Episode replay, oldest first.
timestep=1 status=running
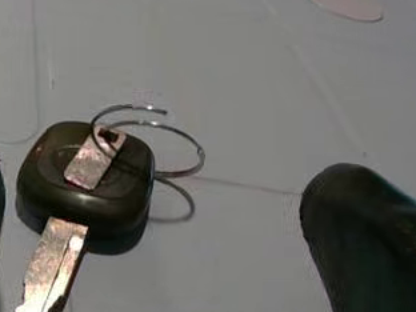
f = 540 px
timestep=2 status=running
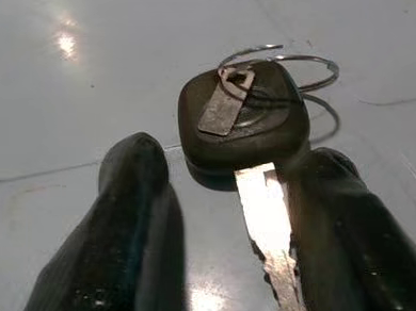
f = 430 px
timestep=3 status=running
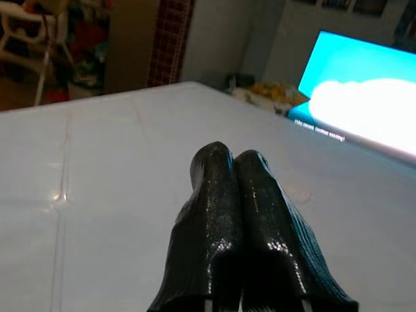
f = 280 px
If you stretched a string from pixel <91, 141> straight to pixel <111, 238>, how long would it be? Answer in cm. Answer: 16.8 cm
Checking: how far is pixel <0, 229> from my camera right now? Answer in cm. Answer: 20.0 cm
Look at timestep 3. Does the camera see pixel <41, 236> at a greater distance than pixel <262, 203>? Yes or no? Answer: yes
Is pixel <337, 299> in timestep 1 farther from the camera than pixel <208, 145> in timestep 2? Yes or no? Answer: no
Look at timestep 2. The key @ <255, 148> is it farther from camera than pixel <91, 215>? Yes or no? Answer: yes
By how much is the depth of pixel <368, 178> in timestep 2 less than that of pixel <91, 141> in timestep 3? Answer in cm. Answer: 23.7 cm
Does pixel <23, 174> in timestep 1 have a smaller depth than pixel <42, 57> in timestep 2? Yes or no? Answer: yes
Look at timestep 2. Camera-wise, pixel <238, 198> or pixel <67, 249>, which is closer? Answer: pixel <67, 249>
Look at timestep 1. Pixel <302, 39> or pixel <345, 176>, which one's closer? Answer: pixel <345, 176>
